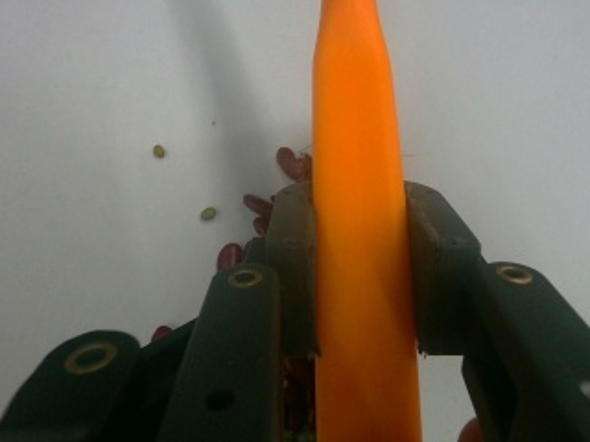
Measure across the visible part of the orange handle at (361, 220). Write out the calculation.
Real size: about 1.9 cm
Opposite edges: (318, 222), (405, 219)
Size in pixels = sqrt((405 - 318)^2 + (222 - 219)^2) = 87 px
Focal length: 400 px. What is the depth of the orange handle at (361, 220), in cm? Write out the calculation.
Depth = focal length * real size / size in pixels = 400 * 1.9 / 87 = 8.7 cm
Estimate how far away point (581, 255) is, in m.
0.20
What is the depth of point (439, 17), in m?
0.23
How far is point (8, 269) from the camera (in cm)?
12.6
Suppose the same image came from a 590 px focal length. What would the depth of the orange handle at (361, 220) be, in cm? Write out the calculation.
Depth = focal length * real size / size in pixels = 590 * 1.9 / 87 = 12.9 cm
